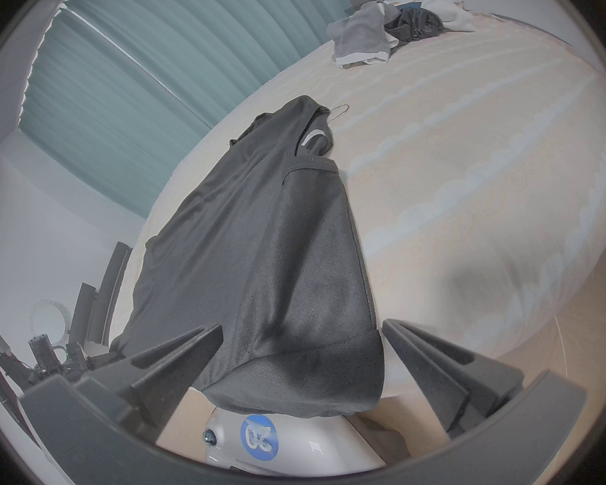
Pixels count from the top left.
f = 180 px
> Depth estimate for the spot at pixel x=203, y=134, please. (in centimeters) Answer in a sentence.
Along the camera's viewing axis, the spot at pixel x=203, y=134 is 133.8 cm out.
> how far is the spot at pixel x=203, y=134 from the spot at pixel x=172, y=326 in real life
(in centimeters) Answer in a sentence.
Going straight from the spot at pixel x=172, y=326 to the spot at pixel x=203, y=134 covers 177.8 cm.
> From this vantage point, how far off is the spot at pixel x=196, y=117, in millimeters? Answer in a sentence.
The distance between the lens and the spot at pixel x=196, y=117 is 1199 mm.
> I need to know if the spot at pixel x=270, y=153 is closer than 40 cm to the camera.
yes
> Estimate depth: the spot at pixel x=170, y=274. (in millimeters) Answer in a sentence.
From the lens, the spot at pixel x=170, y=274 is about 257 mm away.
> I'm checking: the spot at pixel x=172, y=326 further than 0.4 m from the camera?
no
